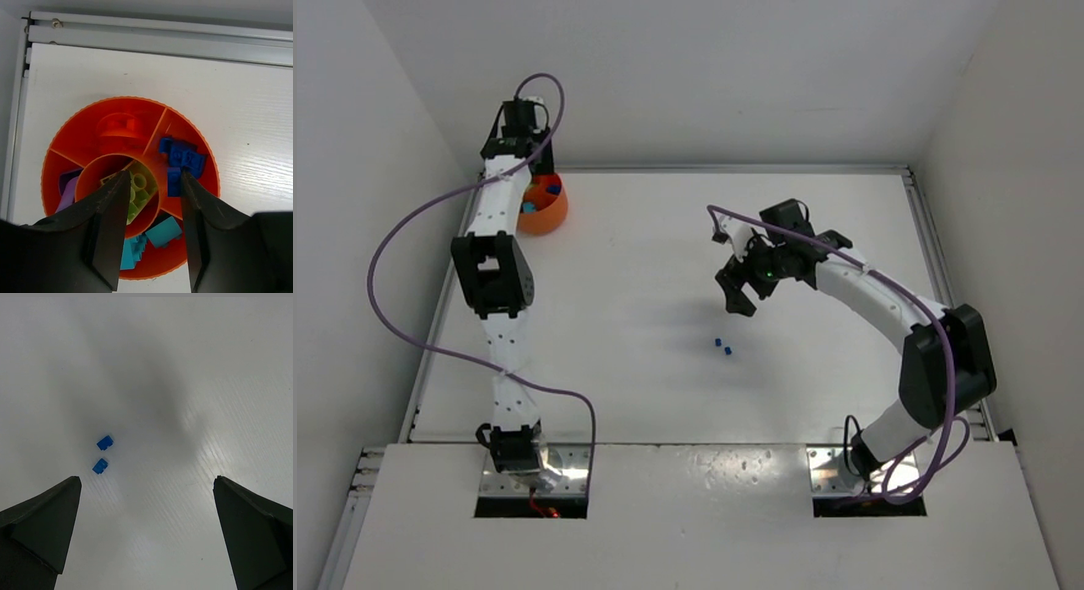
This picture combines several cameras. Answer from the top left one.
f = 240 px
What lateral correction lines the TCP up with the orange bowl @ <68, 134>?
=> 75 mm left
How far left or right should I steer the arm to line up with the legos @ <180, 160>?
=> 22 mm right
Report the depth value at the orange bowl @ <68, 134>.
=> 202 mm
Along the gripper's pointing direction, how far is the fingertip plane from the legos @ <180, 160>?
=> 48 mm
